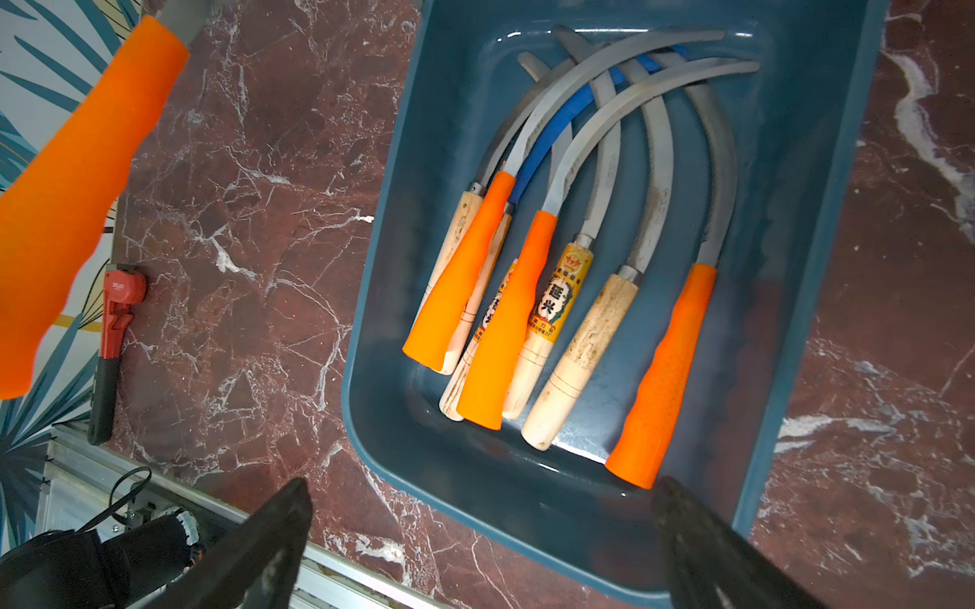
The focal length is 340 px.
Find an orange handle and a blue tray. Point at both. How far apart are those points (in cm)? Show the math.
Orange handle: at (635, 462), depth ≈ 22.8 cm
Blue tray: at (546, 502), depth ≈ 23.5 cm
Offset in the image plane ≈ 6.4 cm
Depth offset = 23.5 - 22.8 = 0.7 cm
Total distance = √(offset in the image plane² + depth offset²) = √(6.4² + 0.7²) = 6.4 cm
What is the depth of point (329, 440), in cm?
33.8
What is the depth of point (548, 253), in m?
0.265
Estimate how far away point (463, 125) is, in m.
0.290
